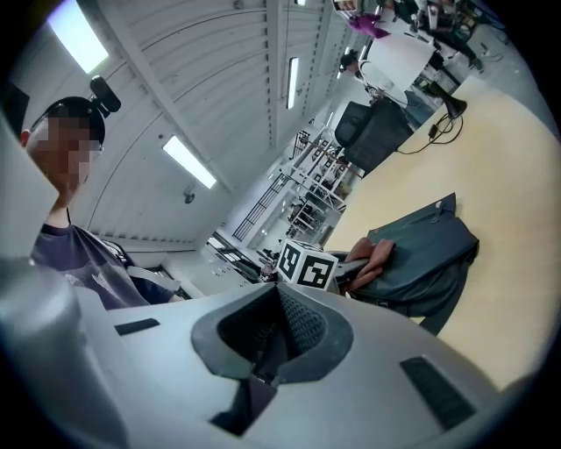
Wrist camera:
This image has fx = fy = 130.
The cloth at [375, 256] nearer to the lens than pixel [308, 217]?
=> yes
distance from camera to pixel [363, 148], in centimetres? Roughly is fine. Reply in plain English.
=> The camera is separated from pixel [363, 148] by 80 centimetres.
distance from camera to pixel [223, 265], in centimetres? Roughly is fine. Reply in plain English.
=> The depth of pixel [223, 265] is 267 centimetres.
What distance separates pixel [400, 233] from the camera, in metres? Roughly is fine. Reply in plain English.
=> The estimated depth of pixel [400, 233] from the camera is 0.28 metres.
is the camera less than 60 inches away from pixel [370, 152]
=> yes
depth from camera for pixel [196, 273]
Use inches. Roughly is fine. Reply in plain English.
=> Relative to the camera, pixel [196, 273] sits at a depth of 86 inches.
